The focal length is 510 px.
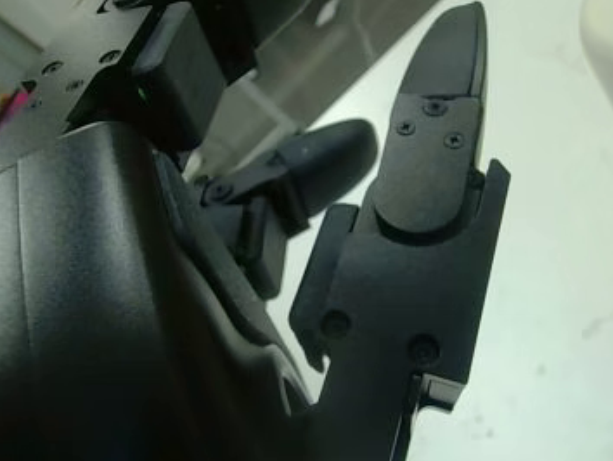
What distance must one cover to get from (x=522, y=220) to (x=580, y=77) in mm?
104

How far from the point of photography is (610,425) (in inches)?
8.01

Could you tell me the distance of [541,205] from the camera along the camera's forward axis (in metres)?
0.286

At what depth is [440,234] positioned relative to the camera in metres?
0.083

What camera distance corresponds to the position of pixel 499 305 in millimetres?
270

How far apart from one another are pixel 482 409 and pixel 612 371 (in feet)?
0.199

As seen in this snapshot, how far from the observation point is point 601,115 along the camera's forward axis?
29.1cm

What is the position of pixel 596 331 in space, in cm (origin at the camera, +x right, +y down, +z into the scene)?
(13.2, 4.6, 22.8)

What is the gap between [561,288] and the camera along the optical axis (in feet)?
0.821

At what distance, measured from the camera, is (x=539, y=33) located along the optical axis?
366 mm

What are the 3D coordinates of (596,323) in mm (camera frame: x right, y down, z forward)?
(133, 42, 230)

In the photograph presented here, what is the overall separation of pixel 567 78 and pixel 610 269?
143 millimetres

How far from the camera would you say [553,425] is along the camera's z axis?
0.716 ft

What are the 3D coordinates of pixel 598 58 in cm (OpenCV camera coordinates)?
(6.6, -3.9, 11.8)

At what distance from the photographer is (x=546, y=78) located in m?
0.337
